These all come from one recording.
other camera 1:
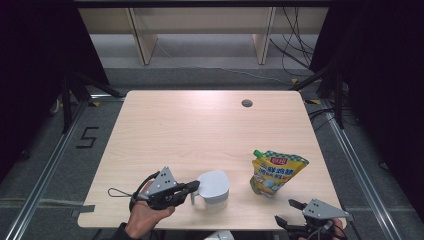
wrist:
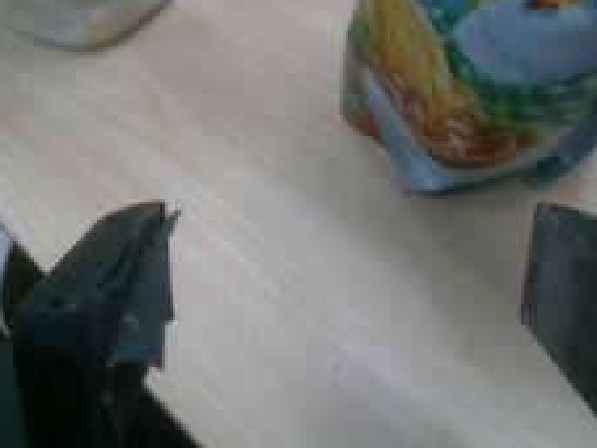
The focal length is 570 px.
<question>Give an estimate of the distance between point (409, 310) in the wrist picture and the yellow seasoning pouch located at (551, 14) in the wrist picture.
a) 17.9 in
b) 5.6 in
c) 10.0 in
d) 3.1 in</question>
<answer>d) 3.1 in</answer>
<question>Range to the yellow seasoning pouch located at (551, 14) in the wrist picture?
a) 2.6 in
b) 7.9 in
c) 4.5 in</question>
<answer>c) 4.5 in</answer>
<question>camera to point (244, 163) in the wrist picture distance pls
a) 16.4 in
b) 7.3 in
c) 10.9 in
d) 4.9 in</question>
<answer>b) 7.3 in</answer>
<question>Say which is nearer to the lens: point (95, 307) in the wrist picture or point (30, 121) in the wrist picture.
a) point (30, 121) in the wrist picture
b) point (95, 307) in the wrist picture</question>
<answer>b) point (95, 307) in the wrist picture</answer>
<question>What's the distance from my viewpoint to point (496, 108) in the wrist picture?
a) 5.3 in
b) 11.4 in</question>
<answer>a) 5.3 in</answer>
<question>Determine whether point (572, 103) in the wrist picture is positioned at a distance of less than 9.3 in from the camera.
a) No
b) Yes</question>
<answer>b) Yes</answer>
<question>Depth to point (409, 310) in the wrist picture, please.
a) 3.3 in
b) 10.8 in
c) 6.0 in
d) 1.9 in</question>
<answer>c) 6.0 in</answer>
